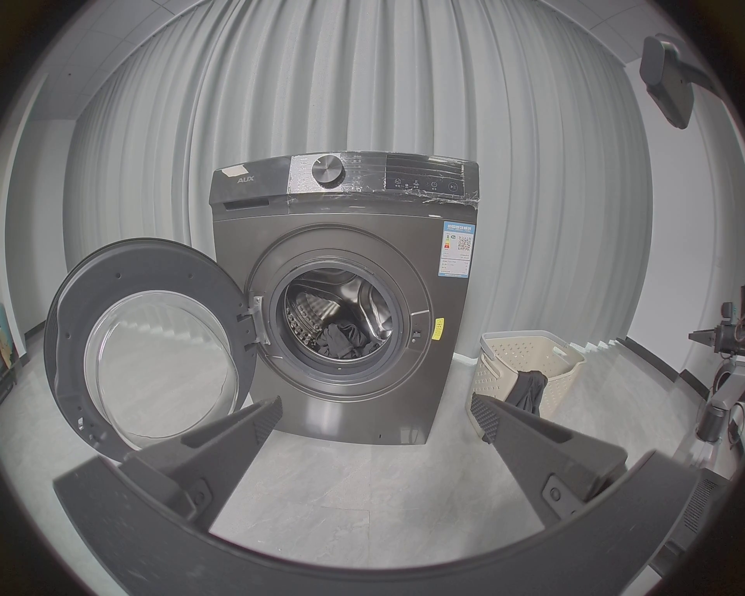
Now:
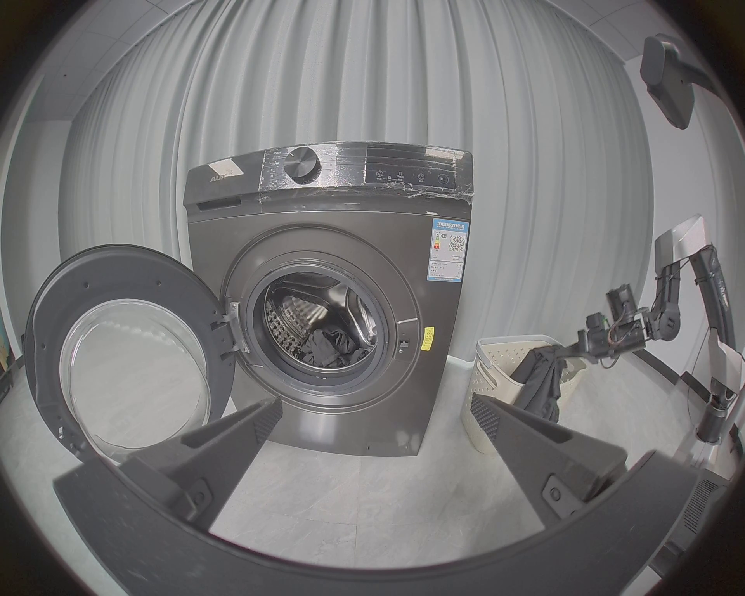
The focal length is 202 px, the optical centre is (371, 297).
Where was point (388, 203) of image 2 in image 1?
[404, 207]
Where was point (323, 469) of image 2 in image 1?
[336, 458]
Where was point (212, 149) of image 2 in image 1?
[224, 152]
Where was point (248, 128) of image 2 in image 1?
[260, 131]
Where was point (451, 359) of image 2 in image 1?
[456, 355]
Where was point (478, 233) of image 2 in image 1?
[482, 235]
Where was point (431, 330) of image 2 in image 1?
[441, 320]
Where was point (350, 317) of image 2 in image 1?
[362, 312]
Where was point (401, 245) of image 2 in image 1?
[415, 244]
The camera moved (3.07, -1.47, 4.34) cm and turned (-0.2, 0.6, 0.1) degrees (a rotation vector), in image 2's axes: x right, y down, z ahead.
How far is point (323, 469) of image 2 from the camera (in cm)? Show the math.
Match in image 1: (336, 458)
Lens distortion: too large to triangulate
Depth ≈ 51.0 cm
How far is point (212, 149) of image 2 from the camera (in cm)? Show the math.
Match in image 1: (224, 152)
Lens distortion: too large to triangulate
Depth ≈ 69.2 cm
